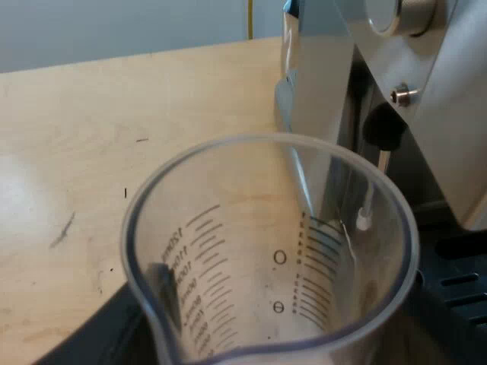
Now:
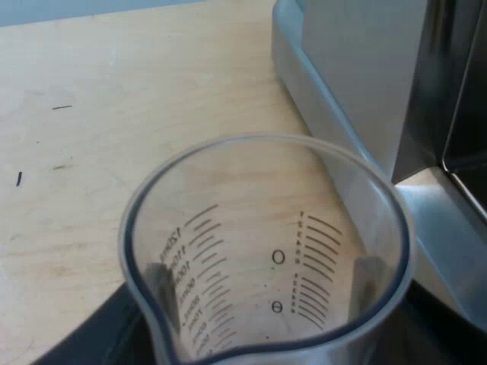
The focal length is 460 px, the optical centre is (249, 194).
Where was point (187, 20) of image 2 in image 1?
[218, 63]
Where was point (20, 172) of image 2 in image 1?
[125, 188]
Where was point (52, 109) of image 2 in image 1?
[136, 141]
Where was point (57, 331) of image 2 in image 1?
hidden
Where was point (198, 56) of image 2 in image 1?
[226, 99]
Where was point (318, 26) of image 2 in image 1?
[297, 126]
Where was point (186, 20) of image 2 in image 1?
[217, 62]
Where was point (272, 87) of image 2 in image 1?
[273, 130]
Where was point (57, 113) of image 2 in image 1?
[139, 145]
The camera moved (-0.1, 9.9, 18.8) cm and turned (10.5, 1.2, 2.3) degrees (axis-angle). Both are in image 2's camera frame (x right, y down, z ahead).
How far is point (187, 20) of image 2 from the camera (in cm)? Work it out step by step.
Match in image 1: (218, 63)
Lens distortion: small
Corrected for the turn = (218, 63) rotated by (-10.5, -1.2, -2.3) degrees = (206, 152)
Disparity in y = 152 - 20 = 132 px
Pixels from centre = 152 - 194 = -42 px
Depth = (focal length * move down - pixels from centre * move ahead) / disparity = (460 * 9.9 - (-42) * 18.8) / 132 = (4554 - (-789.6)) / 132 = 5343.6 / 132 = 40.5 cm
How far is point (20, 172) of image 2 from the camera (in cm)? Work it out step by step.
Match in image 1: (125, 188)
Lens distortion: small
Corrected for the turn = (125, 188) rotated by (-10.5, -1.2, -2.3) degrees = (114, 279)
Disparity in y = 279 - 172 = 107 px
Pixels from centre = 279 - 194 = 85 px
Depth = (focal length * move down - pixels from centre * move ahead) / disparity = (460 * 9.9 - 85 * 18.8) / 107 = (4554 - 1598) / 107 = 2956 / 107 = 27.6 cm
